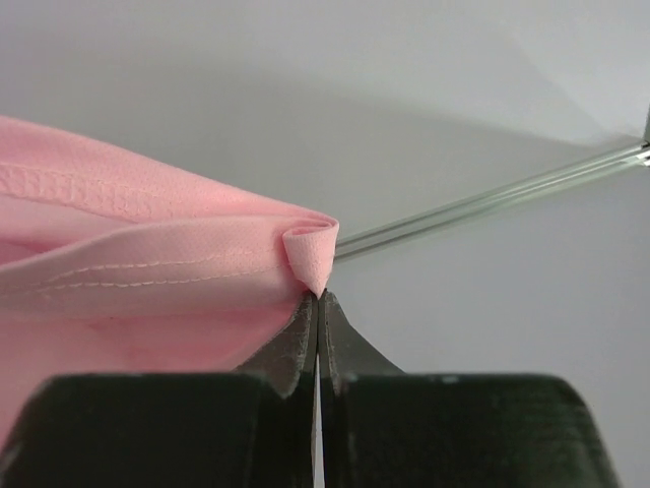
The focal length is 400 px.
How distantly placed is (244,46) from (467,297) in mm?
477

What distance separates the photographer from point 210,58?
0.49 metres

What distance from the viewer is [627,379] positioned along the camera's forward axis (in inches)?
20.20

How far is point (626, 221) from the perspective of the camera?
0.62m

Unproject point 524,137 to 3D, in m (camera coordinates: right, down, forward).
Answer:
(0.321, -0.170, 0.628)

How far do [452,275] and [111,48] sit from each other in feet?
1.88

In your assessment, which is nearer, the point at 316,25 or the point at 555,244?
the point at 316,25

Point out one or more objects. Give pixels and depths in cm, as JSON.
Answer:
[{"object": "rolled hem", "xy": [152, 254], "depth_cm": 17.1}]

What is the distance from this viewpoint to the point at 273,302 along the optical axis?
0.554 ft

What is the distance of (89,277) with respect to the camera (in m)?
0.17

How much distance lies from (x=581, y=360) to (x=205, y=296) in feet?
1.83

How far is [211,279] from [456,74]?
1.663ft

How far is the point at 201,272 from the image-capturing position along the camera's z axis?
0.17 m

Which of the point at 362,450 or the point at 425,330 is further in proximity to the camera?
the point at 425,330

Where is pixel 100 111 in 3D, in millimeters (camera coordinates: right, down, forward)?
(-299, -179, 528)

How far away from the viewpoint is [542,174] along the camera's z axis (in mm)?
674

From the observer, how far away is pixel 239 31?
47.5cm

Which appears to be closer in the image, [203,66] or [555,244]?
[203,66]
